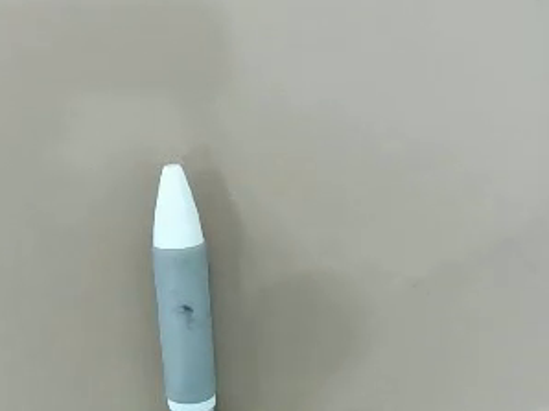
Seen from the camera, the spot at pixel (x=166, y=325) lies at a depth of 132 millimeters.
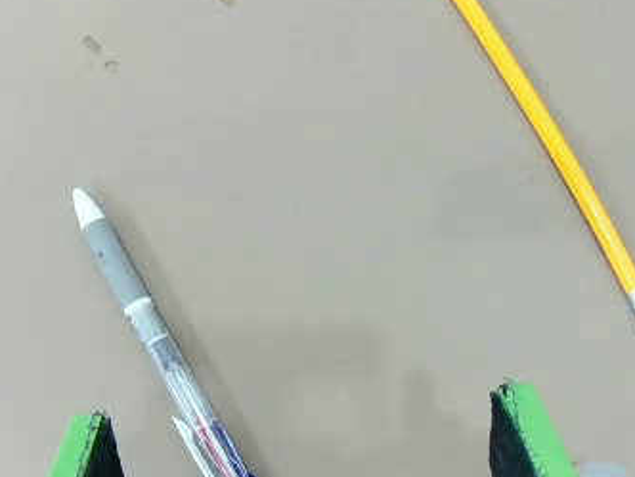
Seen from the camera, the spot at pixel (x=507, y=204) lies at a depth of 247 millimeters.
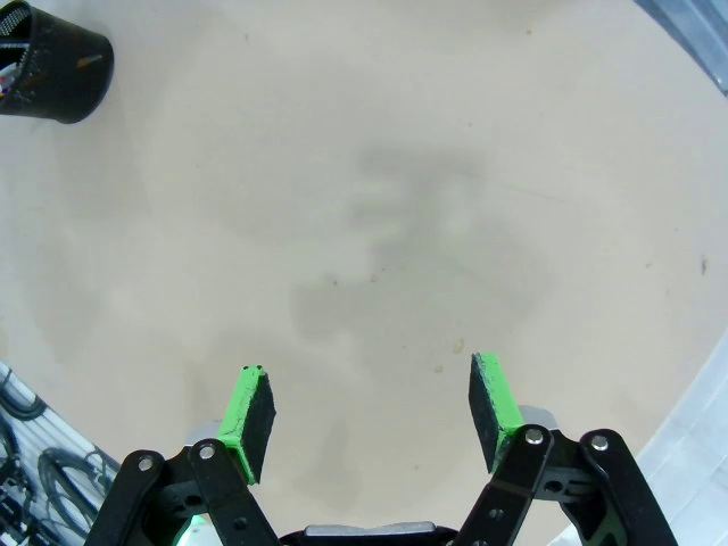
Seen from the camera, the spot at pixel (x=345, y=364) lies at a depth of 297 millimeters.
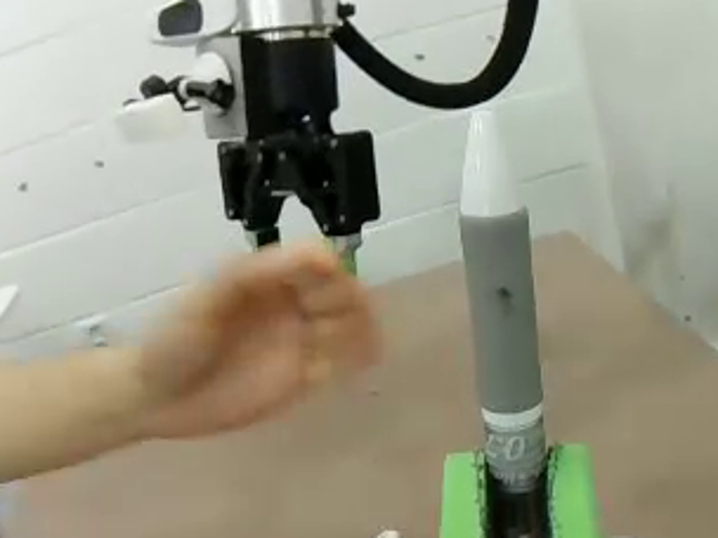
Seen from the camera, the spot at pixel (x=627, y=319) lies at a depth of 703 millimeters.
